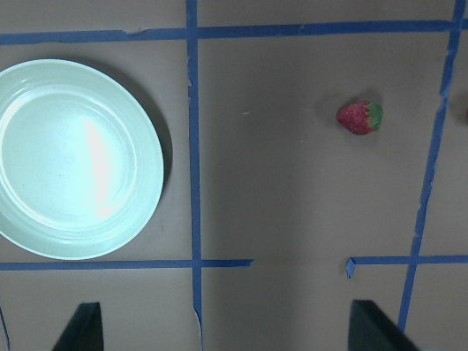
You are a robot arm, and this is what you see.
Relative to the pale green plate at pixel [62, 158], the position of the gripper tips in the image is lower.
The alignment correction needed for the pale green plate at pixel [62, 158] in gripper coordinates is 152 millimetres left and 36 millimetres up.
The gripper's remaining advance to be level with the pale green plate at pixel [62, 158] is 267 millimetres.
